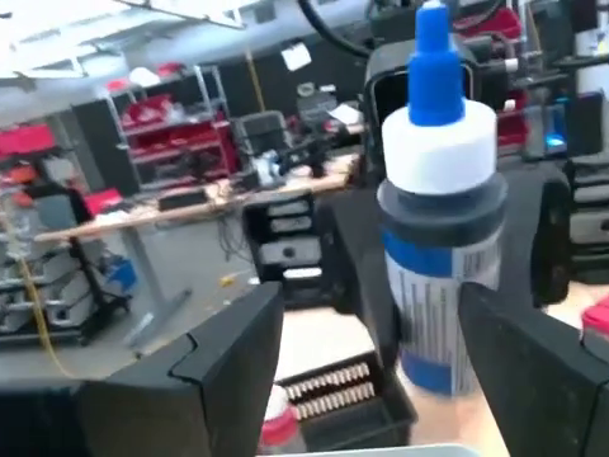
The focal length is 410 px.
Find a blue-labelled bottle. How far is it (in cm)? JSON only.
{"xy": [442, 189], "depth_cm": 10.7}
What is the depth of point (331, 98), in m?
4.547
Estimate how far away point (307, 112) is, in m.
4.499
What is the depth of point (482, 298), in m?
0.093
